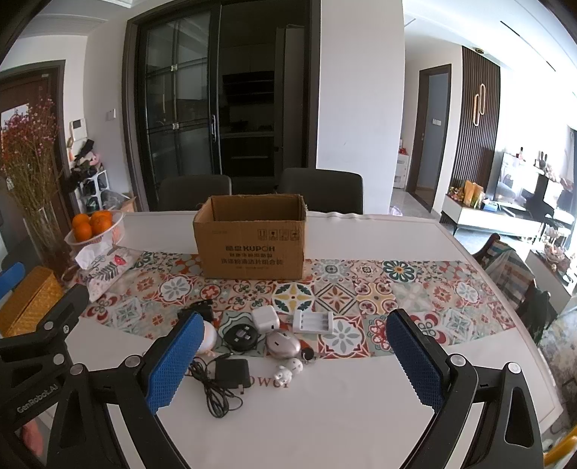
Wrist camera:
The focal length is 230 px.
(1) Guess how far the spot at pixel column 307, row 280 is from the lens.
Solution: ~52 centimetres
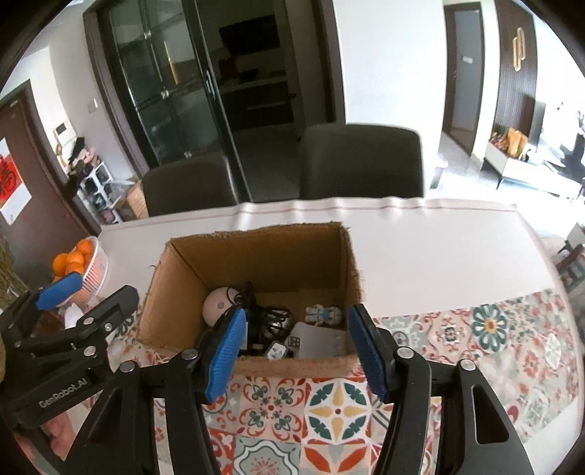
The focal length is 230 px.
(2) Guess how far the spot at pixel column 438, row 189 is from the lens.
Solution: ~162 centimetres
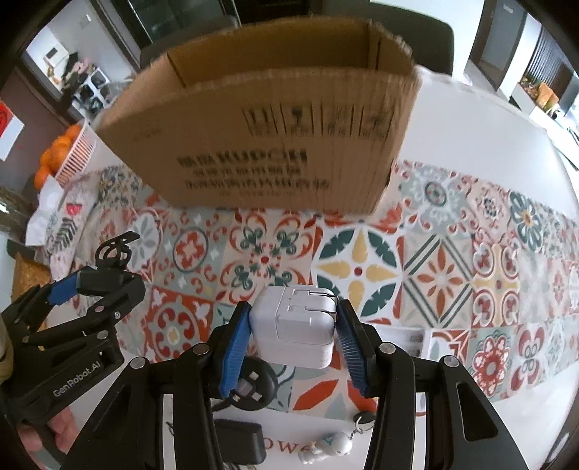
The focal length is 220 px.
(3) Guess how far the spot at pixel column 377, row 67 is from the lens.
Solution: ~14 centimetres
